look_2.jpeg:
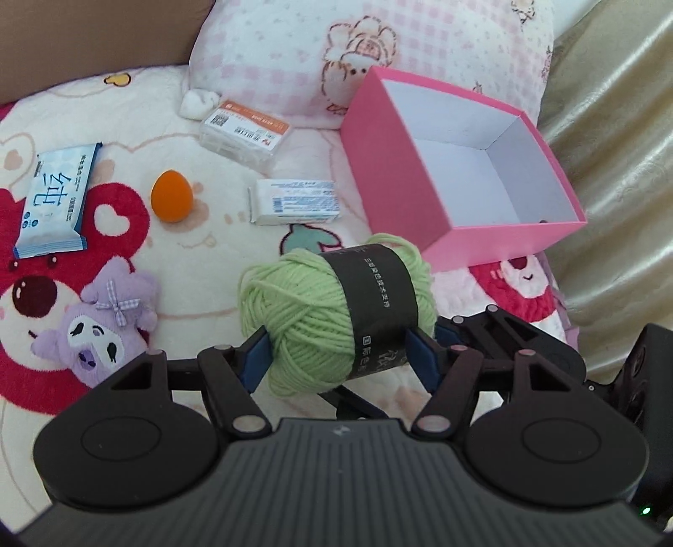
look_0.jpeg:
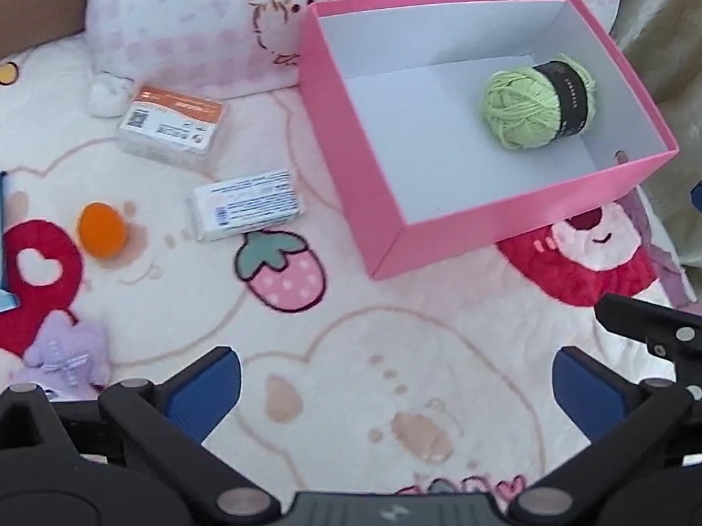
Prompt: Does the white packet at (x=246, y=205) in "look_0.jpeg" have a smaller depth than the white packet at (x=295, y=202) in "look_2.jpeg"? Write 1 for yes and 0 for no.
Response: 0

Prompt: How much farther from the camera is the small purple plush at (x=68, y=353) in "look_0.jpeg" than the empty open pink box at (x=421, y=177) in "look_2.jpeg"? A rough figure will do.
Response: 53mm

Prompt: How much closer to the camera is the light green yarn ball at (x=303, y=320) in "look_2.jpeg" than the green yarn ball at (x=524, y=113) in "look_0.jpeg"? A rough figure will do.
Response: 316mm

